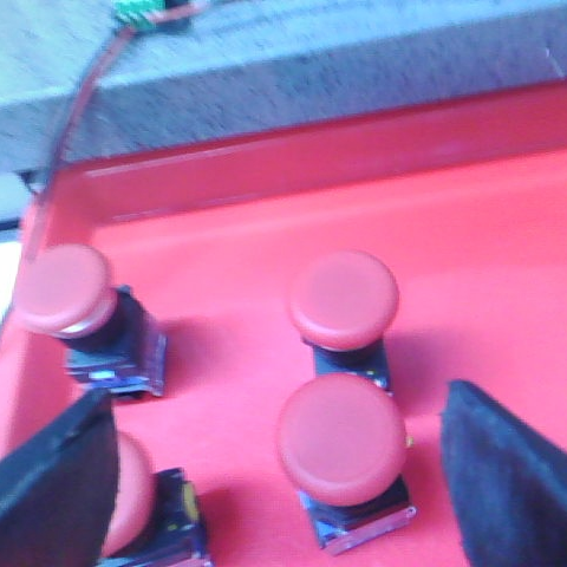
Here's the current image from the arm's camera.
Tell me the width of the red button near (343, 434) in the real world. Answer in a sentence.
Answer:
The estimated width of the red button near (343, 434) is 0.037 m.
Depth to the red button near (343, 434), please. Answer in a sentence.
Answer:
In this image, the depth of the red button near (343, 434) is roughly 0.169 m.
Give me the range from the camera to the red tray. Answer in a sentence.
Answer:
Judging by eye, the red tray is 0.300 m from the camera.
